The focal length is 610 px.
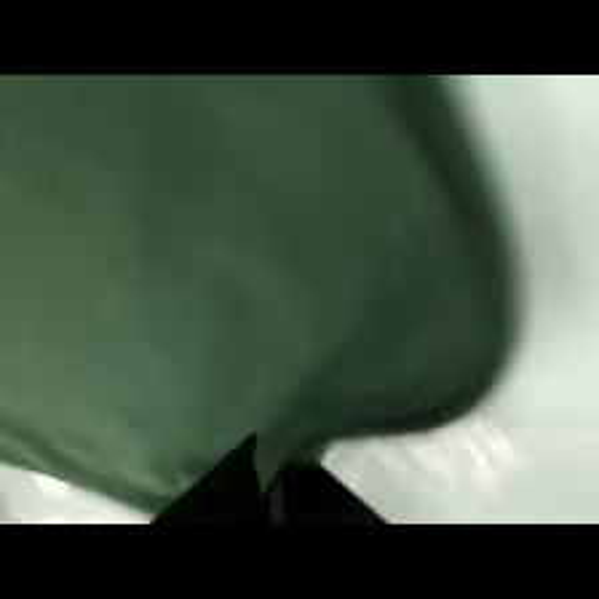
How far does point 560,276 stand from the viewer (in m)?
0.148

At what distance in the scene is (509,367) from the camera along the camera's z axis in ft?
0.556

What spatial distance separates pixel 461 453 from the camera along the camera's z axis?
19.3cm

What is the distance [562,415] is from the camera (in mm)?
166

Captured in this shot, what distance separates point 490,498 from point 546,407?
43mm

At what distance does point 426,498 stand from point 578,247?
10.6 cm

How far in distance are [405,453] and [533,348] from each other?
2.45 inches

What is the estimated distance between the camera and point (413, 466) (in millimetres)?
208

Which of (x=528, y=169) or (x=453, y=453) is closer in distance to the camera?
(x=528, y=169)

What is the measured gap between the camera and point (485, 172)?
0.474 ft

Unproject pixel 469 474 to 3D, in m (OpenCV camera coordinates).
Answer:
(0.067, 0.045, 0.195)

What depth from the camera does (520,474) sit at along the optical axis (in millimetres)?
184

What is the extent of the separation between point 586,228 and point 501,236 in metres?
0.019

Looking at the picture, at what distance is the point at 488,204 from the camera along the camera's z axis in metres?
0.149

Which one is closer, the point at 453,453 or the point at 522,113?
the point at 522,113

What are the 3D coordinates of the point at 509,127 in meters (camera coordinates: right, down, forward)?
(0.055, -0.045, 0.135)

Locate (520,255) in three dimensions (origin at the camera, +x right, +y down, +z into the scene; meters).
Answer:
(0.064, -0.019, 0.151)

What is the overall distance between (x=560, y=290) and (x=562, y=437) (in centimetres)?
4.5

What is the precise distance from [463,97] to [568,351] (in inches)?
2.73

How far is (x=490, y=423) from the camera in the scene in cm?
18.1
